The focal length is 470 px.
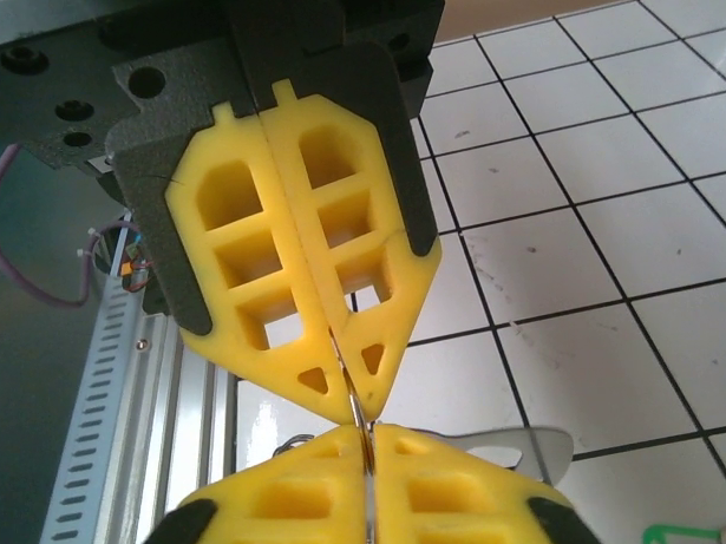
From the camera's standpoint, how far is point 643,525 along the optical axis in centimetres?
26.0

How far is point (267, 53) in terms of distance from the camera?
80 millimetres

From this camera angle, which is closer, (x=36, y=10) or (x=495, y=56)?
(x=36, y=10)

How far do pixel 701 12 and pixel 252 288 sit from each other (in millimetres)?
678

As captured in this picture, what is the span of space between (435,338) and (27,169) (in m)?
0.552

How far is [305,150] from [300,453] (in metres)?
0.053

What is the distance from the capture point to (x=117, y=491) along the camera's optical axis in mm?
320

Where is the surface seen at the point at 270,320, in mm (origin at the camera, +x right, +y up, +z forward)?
(-19, -10, 96)

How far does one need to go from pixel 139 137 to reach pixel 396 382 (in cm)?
28.3

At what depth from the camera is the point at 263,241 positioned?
3.38 inches

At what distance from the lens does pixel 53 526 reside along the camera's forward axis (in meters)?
0.313

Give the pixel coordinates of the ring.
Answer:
(359, 418)

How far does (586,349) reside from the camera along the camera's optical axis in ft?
1.068

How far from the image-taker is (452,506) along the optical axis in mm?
72

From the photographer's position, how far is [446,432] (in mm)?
308

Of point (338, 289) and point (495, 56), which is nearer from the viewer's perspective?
point (338, 289)

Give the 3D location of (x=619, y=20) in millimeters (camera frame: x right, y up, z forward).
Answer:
(304, 298, 555)

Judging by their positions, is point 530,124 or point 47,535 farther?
point 530,124
